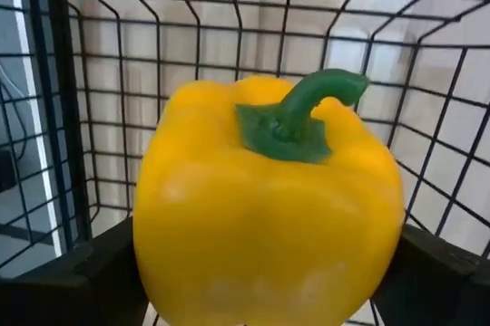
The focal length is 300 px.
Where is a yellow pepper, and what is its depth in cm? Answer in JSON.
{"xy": [268, 206], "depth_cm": 6.6}
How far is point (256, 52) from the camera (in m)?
0.201
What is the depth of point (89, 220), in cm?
26.9
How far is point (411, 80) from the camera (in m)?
0.195
